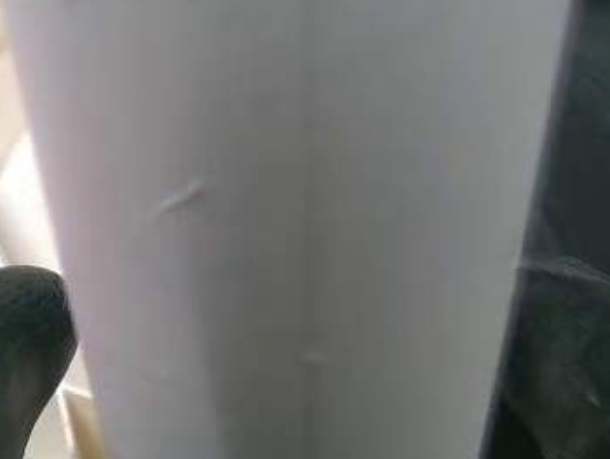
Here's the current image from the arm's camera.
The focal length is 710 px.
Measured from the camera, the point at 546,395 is 8.0 centimetres away.
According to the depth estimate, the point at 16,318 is 7.5 centimetres from the camera.
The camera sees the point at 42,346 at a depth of 7.8 centimetres.
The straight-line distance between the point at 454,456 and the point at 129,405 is 2.9 centimetres.
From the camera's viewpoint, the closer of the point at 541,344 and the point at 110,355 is the point at 110,355.
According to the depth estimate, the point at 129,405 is 6.2 centimetres from the camera.
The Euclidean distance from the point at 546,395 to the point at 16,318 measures 5.8 centimetres.
